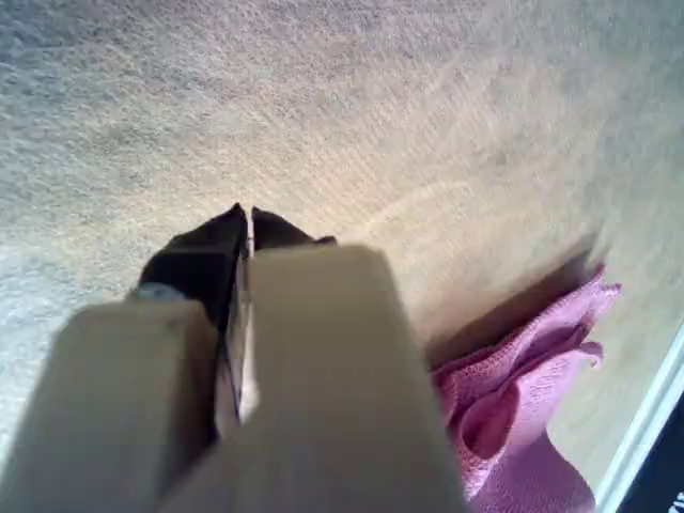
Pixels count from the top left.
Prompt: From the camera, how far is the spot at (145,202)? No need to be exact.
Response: 8 cm

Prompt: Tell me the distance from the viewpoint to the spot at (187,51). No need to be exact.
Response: 8 cm

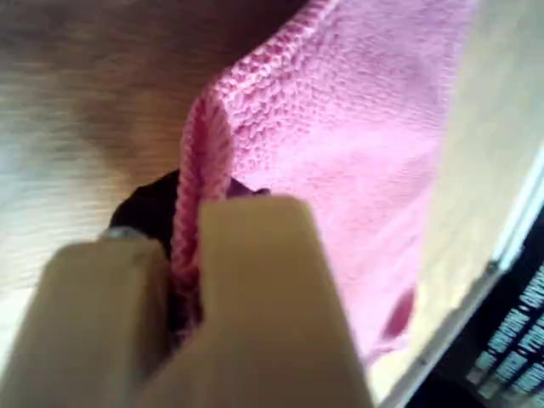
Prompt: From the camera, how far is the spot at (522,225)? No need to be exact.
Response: 58 cm

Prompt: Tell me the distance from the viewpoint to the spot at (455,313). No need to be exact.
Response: 63 cm

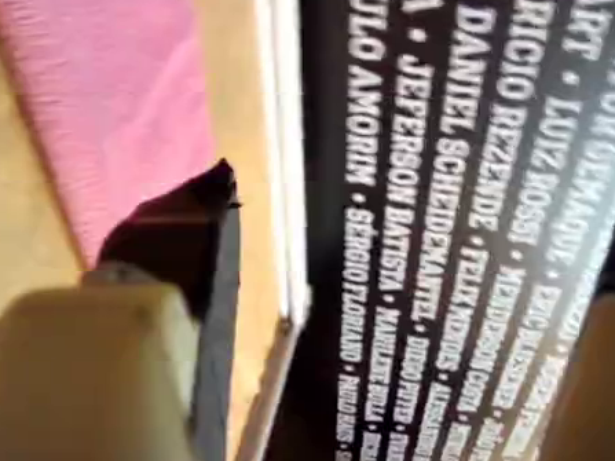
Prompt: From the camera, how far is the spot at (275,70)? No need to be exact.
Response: 58 cm

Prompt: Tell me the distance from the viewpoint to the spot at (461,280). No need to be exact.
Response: 84 cm

